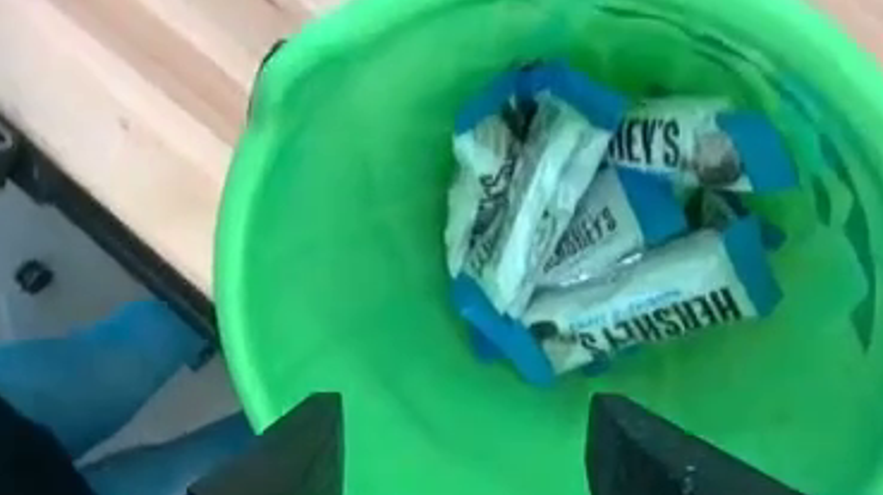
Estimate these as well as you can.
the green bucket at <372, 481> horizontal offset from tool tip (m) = left by 0.02
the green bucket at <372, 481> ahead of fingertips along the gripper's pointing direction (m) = 0.10
